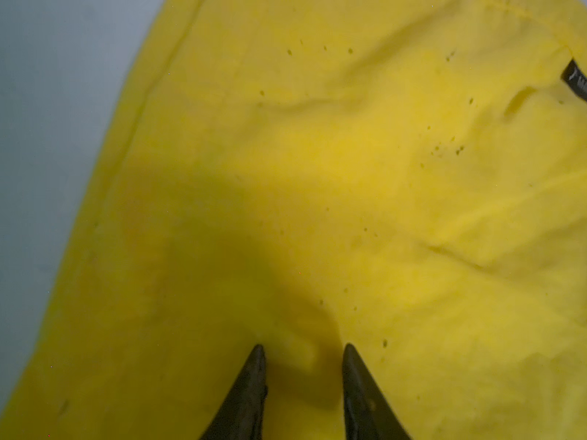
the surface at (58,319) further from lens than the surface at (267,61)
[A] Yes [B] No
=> B
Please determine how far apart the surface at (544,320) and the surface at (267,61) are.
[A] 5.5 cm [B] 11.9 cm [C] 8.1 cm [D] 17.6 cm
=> D
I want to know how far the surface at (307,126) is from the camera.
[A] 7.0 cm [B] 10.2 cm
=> B
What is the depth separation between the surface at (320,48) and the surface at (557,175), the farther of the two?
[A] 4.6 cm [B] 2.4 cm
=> B
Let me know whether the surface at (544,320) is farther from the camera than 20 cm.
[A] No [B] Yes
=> A
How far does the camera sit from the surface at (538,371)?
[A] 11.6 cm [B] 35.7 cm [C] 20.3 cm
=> A
